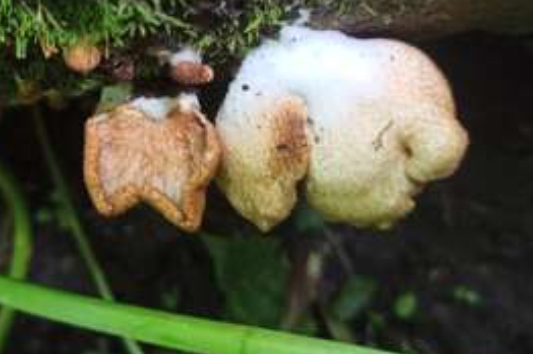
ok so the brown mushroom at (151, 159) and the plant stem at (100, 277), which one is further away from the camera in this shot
the plant stem
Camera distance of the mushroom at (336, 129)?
267 millimeters
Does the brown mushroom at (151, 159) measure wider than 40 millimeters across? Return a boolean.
false
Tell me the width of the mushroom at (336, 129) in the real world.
41 millimeters
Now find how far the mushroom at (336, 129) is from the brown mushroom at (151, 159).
32 millimeters
